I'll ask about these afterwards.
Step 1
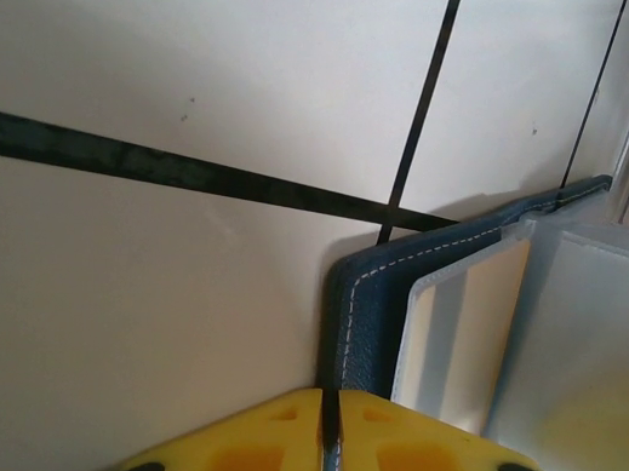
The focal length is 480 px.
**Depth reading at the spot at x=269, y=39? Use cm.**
6.2

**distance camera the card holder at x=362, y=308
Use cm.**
8.7

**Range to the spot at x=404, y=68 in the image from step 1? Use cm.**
8.4

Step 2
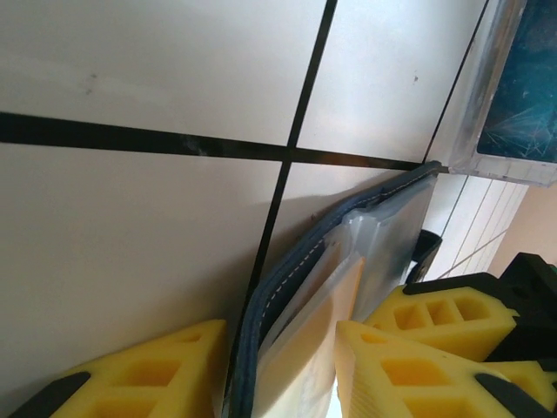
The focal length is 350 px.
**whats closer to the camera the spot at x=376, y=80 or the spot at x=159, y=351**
spot at x=159, y=351

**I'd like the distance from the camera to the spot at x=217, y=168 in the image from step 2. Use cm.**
7.2

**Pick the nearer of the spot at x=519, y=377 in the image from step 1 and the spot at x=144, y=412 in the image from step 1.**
spot at x=144, y=412 in the image from step 1

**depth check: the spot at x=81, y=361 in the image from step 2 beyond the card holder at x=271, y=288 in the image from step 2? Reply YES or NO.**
NO

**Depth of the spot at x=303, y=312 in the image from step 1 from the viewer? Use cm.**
8.4

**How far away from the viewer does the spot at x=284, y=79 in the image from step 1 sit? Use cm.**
6.6

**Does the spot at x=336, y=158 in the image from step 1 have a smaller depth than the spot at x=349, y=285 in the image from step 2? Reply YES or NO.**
YES

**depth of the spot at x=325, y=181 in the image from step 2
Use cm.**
10.5

